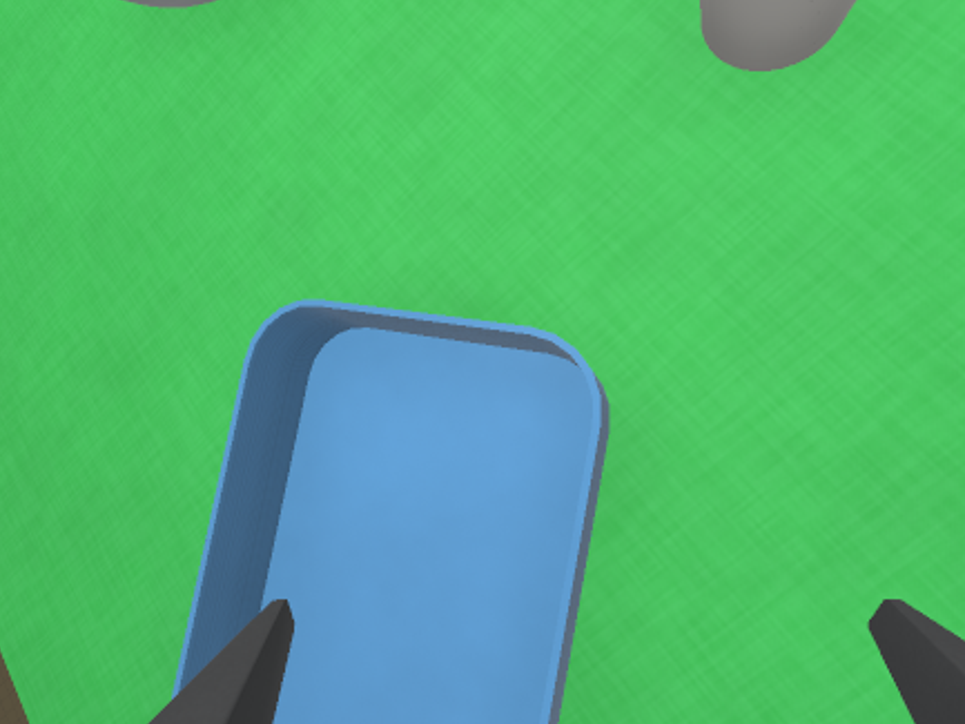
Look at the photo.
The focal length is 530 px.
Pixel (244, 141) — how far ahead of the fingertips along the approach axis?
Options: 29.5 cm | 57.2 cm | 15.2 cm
29.5 cm
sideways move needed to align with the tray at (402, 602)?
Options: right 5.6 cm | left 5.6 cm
left 5.6 cm
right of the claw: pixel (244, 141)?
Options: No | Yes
No
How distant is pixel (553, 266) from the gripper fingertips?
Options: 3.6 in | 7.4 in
7.4 in
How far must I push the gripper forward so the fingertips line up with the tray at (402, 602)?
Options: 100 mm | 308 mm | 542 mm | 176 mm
100 mm
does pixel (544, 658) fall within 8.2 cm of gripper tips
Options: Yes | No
No
